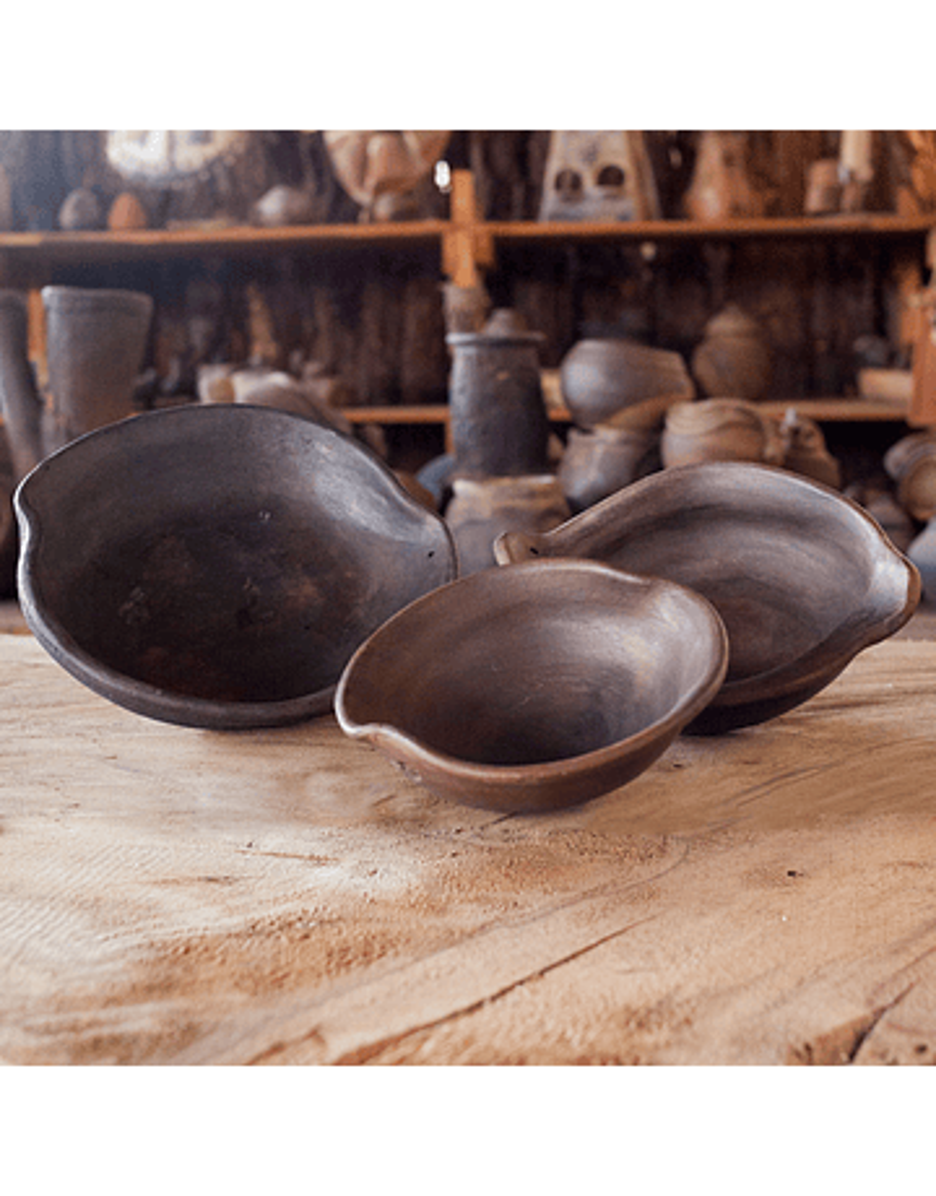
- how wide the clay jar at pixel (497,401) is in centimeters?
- 11 centimeters
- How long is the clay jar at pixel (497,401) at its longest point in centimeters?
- 19 centimeters
